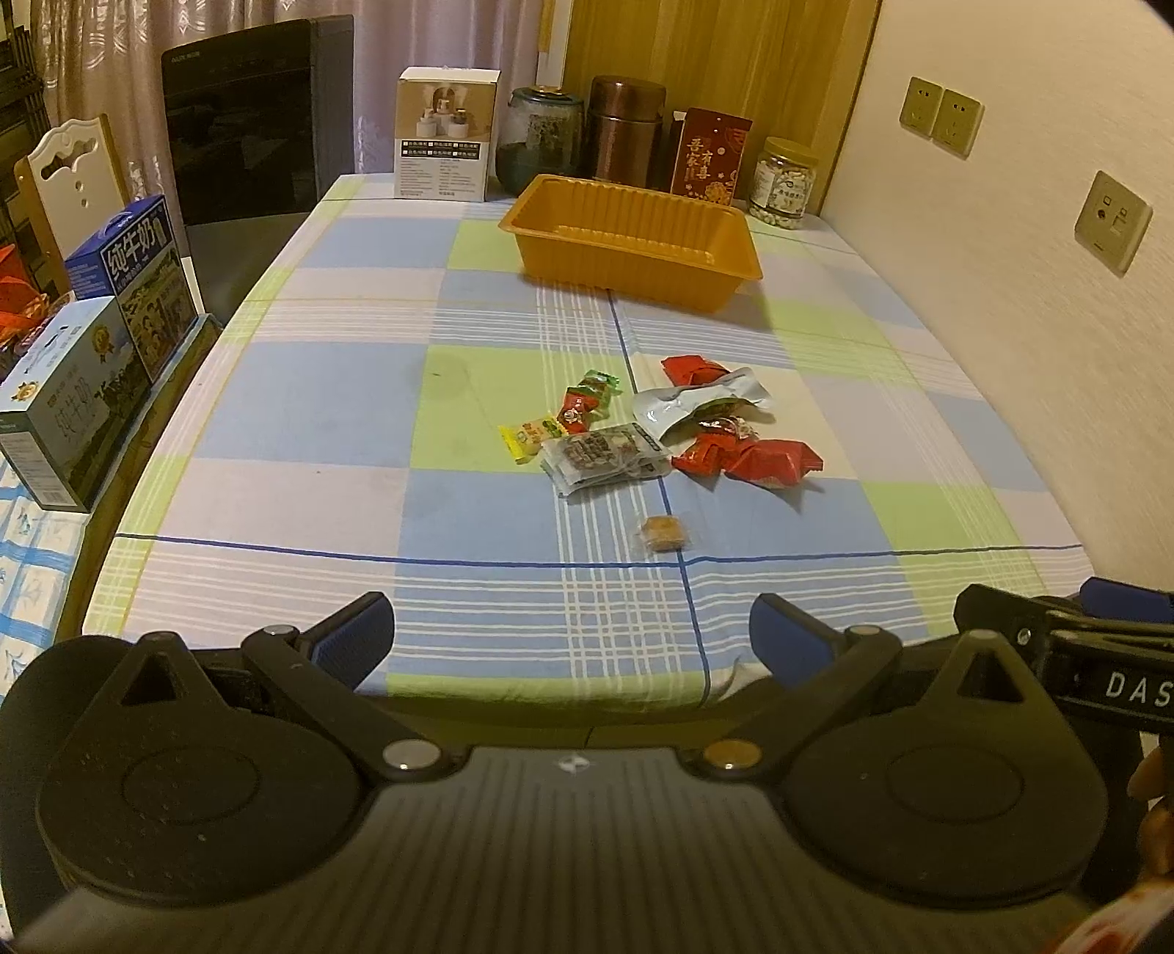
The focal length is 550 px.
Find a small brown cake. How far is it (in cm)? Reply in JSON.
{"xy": [665, 533], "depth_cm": 34.8}
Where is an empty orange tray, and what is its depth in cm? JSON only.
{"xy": [632, 250], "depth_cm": 51.0}
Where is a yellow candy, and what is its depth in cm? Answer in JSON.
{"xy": [527, 437], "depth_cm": 38.8}
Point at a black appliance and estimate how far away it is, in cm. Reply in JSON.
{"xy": [250, 133], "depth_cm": 72.1}
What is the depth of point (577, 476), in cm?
35.9
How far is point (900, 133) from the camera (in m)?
0.639
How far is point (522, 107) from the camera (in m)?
0.649
